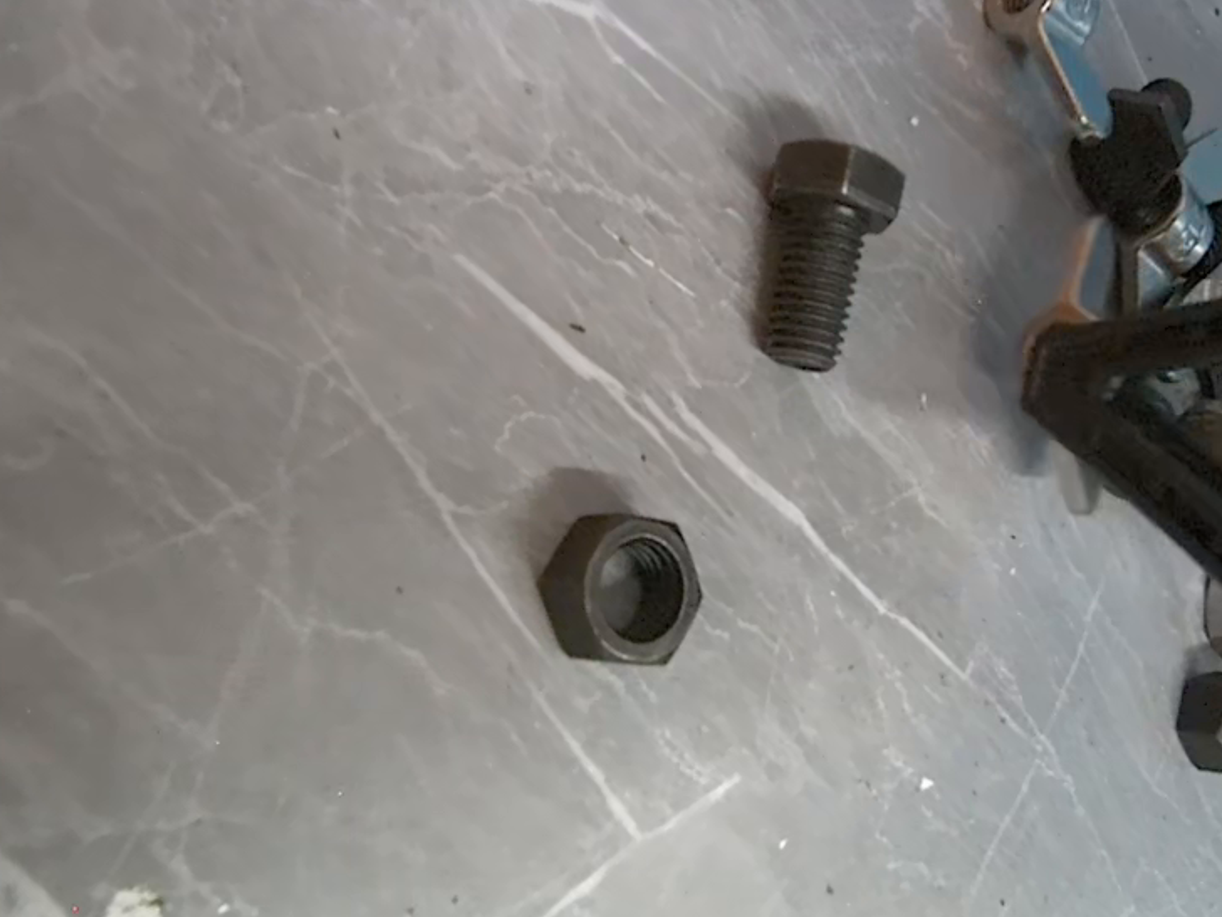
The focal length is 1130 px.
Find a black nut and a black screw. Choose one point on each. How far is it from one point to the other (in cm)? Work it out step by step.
Black nut: pixel (620, 586), depth ~ 17.5 cm
Black screw: pixel (825, 252), depth ~ 18.9 cm
Gap across the image ~ 6.1 cm
Depth gap = 18.9 - 17.5 = 1.4 cm
Straight-line distance = sqrt(gap across the image**2 + depth gap**2) = sqrt(6.1**2 + 1.4**2) = 6.3 cm
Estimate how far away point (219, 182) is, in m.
0.145
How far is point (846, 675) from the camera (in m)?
0.207
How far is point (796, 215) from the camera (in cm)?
19.4
